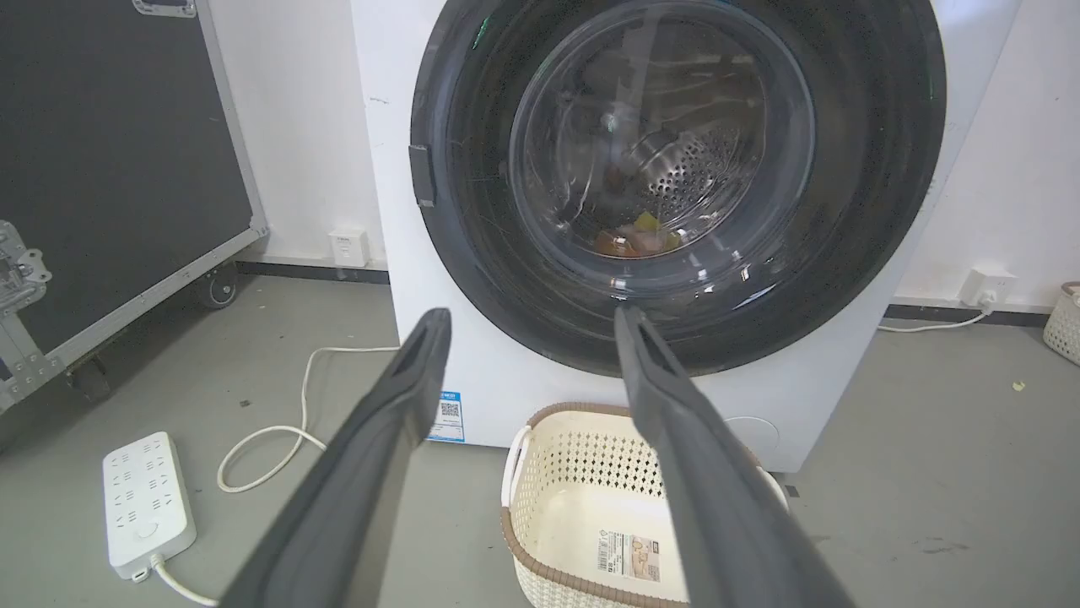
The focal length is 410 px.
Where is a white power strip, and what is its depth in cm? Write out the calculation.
Position in the image: (148, 512)
Edges: (106, 517), (186, 497)
Size in pixels = √((186 − 106)² + (517 − 497)²) = 82 px
Physical size ≈ 11.1 cm
Depth = focal length × physical size / size in pixels = 410 × 11.1 / 82 = 55.5 cm
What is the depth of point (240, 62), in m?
0.946
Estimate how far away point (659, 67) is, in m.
0.408
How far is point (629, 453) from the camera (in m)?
0.605
